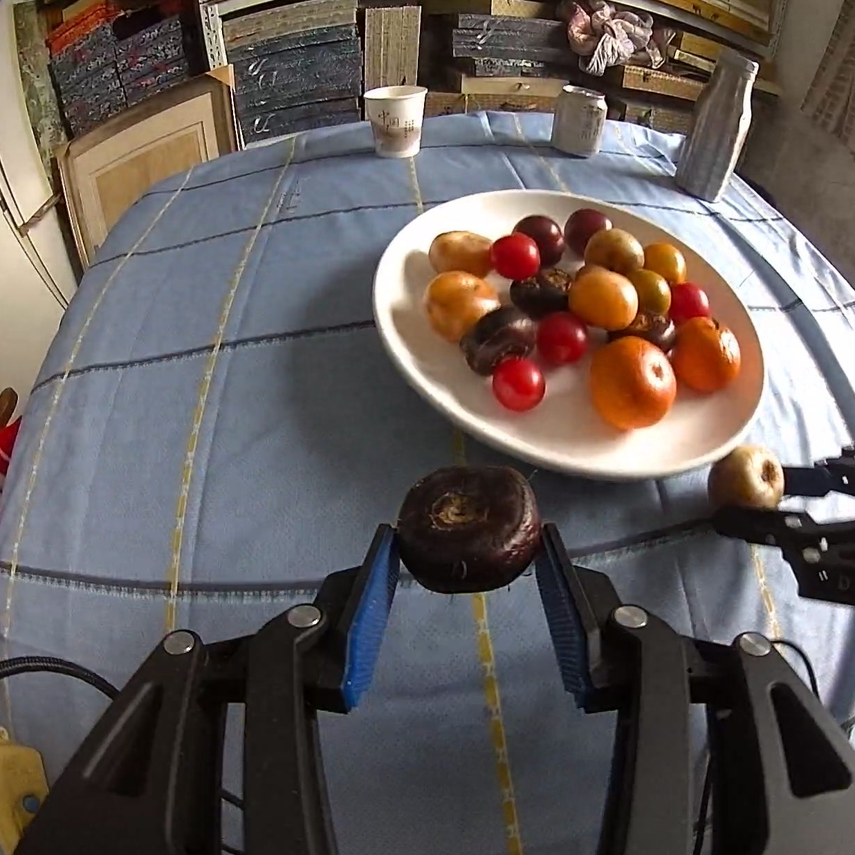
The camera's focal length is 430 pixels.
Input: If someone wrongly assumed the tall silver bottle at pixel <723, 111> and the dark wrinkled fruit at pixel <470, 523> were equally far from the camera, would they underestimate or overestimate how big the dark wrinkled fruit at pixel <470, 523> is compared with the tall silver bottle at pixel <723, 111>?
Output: overestimate
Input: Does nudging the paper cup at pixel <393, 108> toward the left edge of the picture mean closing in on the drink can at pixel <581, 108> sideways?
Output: no
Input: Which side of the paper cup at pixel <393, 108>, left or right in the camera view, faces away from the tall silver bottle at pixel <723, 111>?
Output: left
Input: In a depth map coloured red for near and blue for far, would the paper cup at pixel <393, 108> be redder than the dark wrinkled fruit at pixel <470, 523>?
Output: no
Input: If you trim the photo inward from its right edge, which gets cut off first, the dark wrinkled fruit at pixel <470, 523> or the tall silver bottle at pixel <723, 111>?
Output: the tall silver bottle
